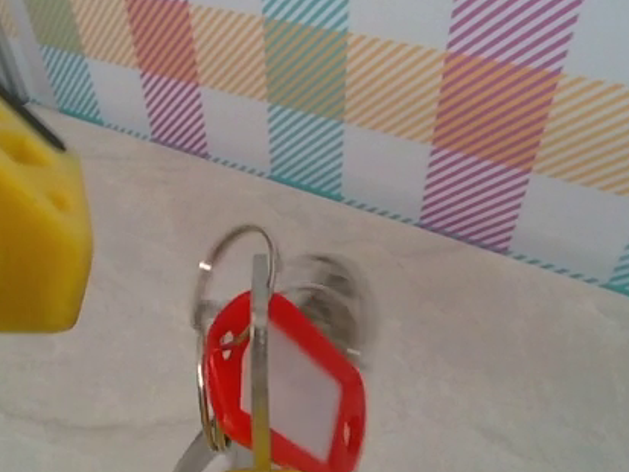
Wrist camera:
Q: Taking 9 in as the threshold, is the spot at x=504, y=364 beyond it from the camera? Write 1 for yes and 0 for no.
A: 1
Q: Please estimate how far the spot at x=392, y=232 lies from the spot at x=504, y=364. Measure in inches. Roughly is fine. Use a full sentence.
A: Taking depth into account, the spot at x=392, y=232 and the spot at x=504, y=364 are 7 in apart.
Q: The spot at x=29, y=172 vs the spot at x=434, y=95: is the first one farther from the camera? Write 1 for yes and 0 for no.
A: 0
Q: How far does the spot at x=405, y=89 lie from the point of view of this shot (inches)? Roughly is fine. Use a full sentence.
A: The camera sees the spot at x=405, y=89 at a depth of 21 in.
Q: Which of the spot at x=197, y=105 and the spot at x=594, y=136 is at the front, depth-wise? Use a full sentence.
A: When the spot at x=197, y=105 and the spot at x=594, y=136 are compared by distance to the camera, the closer is the spot at x=594, y=136.
